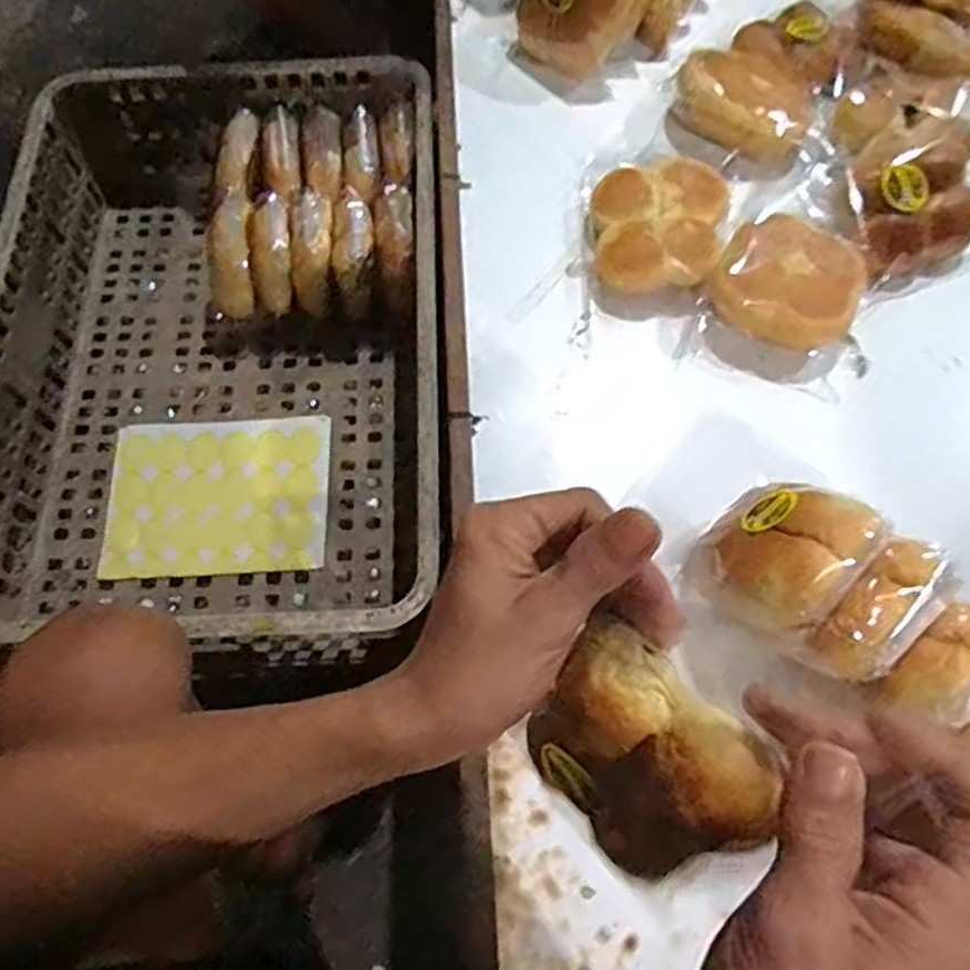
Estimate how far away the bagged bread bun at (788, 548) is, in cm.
46.7
